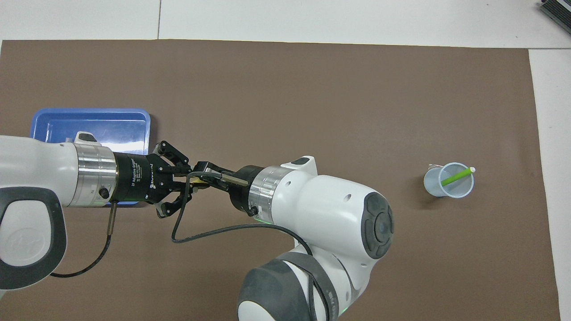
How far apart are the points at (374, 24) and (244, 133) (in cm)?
52.9
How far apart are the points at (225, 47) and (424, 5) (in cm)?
63.7
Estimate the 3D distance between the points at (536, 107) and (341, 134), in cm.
59.7
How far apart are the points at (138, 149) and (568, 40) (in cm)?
133.2
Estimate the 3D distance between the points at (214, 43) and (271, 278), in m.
0.800
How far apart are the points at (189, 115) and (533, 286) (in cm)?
107.8
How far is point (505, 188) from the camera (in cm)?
88.2
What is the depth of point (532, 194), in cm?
87.8
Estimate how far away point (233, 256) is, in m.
0.845
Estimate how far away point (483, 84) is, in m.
0.927
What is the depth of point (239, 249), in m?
0.845
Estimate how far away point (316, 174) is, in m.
0.488
